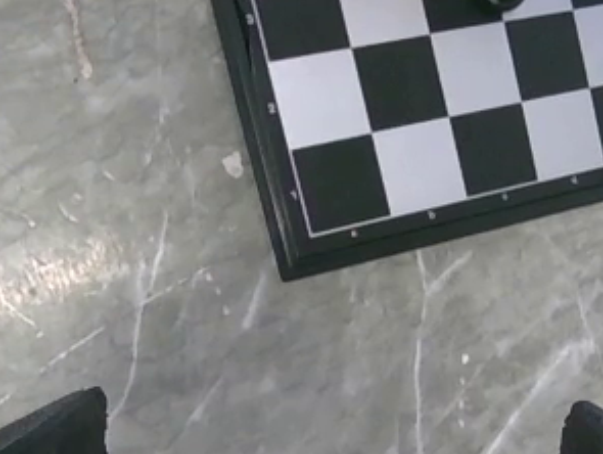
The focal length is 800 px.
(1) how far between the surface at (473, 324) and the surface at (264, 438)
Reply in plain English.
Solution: distance from the surface at (473, 324) to the surface at (264, 438) is roughly 0.108 m
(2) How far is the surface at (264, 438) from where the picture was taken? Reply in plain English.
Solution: The surface at (264, 438) lies at roughly 0.338 m from the camera.
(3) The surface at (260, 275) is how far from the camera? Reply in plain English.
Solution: The surface at (260, 275) has a depth from the camera of 0.343 m.
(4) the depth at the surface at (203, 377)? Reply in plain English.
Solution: Along the camera's viewing axis, the surface at (203, 377) is 0.334 m out.
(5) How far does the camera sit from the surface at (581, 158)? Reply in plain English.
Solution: Measured from the camera, the surface at (581, 158) is 0.360 m away.
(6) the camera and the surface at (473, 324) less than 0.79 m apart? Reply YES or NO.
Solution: YES
